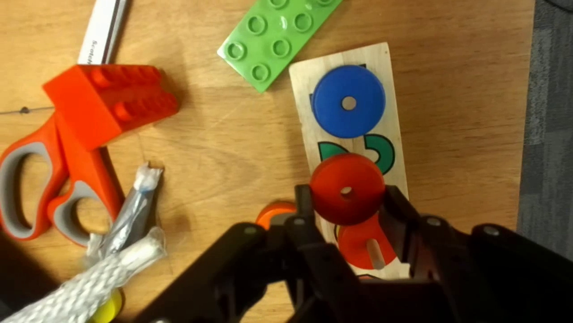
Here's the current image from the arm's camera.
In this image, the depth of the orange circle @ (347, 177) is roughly 160 mm.
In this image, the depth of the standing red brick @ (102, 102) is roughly 134 mm.
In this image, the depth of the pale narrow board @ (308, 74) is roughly 184 mm.
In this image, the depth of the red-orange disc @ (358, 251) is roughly 184 mm.
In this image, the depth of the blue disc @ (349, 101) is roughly 174 mm.
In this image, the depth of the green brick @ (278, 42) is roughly 165 mm.
